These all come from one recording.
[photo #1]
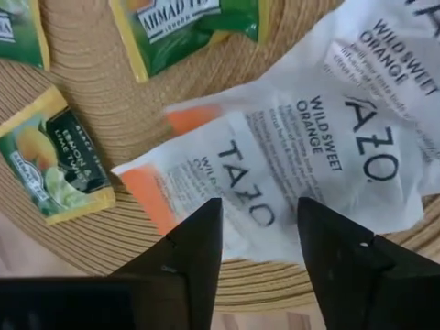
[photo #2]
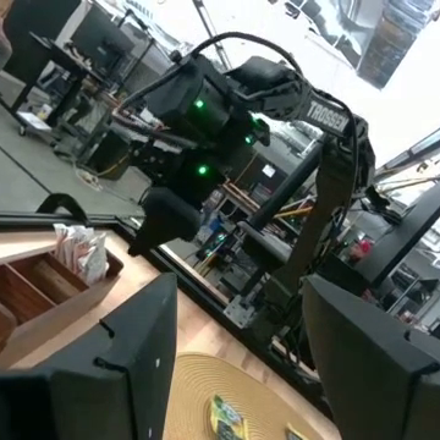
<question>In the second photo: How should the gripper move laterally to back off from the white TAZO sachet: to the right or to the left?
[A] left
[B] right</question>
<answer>B</answer>
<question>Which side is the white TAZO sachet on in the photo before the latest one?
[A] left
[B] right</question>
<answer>B</answer>
